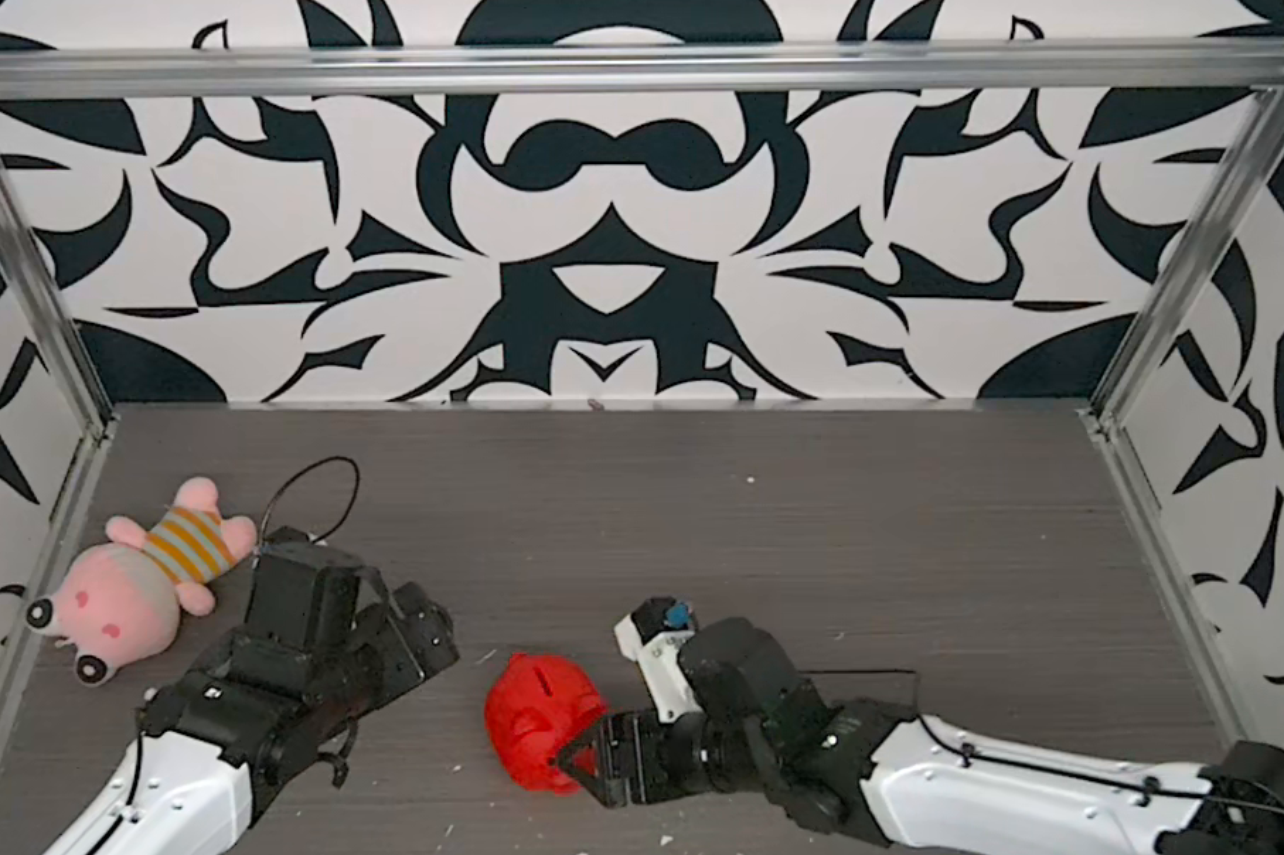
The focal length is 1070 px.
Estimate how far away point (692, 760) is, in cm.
74.7
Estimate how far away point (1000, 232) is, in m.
1.107
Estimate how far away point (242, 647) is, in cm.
64.0
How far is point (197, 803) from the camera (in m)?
0.537
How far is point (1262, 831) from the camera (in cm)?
50.9
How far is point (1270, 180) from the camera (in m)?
1.013
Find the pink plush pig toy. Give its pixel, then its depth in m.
(116, 602), 0.968 m
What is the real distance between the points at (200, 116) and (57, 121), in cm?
12.9
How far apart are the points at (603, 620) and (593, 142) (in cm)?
47.4
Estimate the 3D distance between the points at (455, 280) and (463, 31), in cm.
27.1
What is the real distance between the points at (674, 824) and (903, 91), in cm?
69.7
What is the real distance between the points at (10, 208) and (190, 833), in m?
0.773
